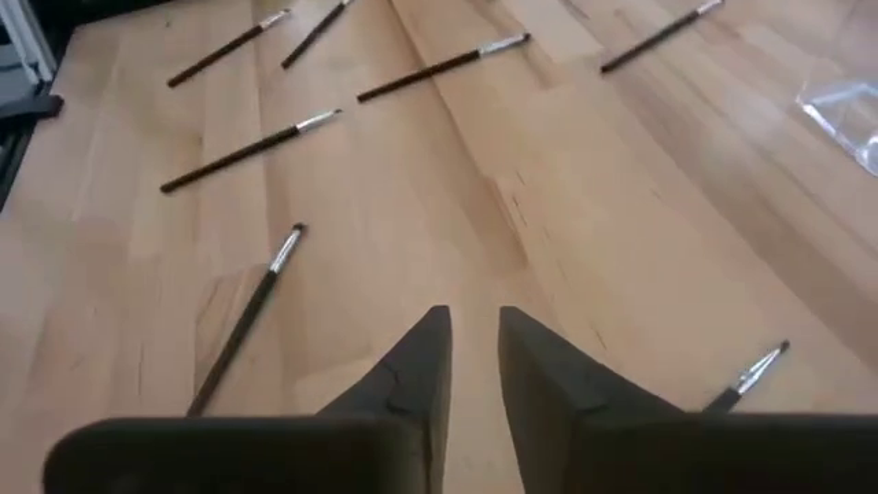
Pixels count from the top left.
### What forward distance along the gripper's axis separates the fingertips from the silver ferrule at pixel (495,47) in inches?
Roughly 11.9 in

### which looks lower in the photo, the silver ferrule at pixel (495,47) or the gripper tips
The gripper tips

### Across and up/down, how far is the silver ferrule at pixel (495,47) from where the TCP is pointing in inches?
Right by 1.5 in, then up by 3.3 in

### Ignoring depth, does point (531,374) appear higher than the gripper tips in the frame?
No

